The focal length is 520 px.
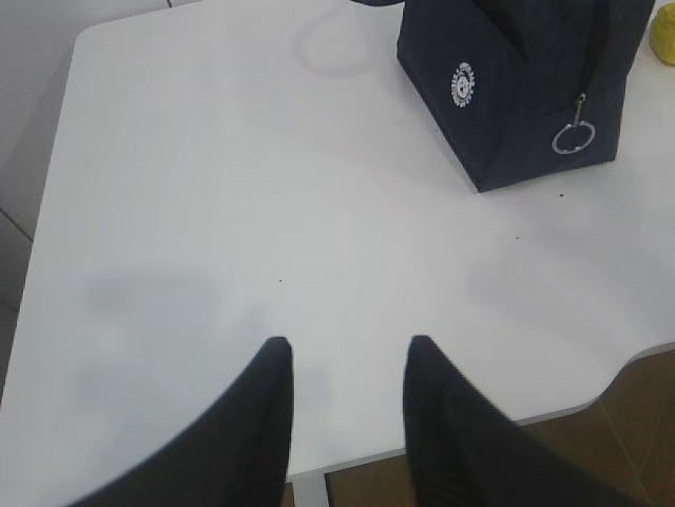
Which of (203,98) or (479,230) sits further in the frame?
(203,98)

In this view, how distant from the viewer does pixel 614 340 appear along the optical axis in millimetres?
361

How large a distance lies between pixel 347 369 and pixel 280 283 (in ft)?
0.306

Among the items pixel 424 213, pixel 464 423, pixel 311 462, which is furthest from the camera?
pixel 424 213

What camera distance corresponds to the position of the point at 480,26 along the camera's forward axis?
387 millimetres

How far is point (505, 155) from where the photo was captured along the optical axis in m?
0.417

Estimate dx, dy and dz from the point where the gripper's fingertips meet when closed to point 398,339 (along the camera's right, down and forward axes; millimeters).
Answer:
(42, 40, 261)

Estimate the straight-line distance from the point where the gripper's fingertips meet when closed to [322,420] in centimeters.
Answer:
24.9

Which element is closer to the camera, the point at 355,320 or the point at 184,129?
the point at 355,320

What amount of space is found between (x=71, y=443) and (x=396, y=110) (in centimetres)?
40.0

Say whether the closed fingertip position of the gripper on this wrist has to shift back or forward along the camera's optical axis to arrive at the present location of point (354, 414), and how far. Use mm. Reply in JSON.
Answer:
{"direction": "forward", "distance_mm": 233}

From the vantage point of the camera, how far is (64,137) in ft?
1.860

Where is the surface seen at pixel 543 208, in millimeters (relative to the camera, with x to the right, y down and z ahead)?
(171, -23, 433)

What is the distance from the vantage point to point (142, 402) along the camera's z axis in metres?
0.376

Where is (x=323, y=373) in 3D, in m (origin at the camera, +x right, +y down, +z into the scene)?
(-0.010, 0.098, 0.372)

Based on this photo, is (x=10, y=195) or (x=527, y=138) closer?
(x=527, y=138)

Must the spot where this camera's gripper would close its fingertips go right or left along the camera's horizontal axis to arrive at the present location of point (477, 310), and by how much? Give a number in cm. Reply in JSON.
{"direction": "right", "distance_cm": 10.1}

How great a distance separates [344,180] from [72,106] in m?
0.347

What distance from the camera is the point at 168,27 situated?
2.211 feet

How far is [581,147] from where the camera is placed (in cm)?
43.2

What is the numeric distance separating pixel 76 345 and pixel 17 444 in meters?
0.077

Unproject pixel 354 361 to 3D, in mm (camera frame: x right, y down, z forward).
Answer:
(12, 90, 374)

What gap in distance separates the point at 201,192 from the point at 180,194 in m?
0.021

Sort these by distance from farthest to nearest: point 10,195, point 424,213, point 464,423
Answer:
point 10,195 > point 424,213 > point 464,423

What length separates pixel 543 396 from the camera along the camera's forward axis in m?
0.344

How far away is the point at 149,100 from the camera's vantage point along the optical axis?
0.587 meters

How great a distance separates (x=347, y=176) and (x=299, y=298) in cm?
13.2
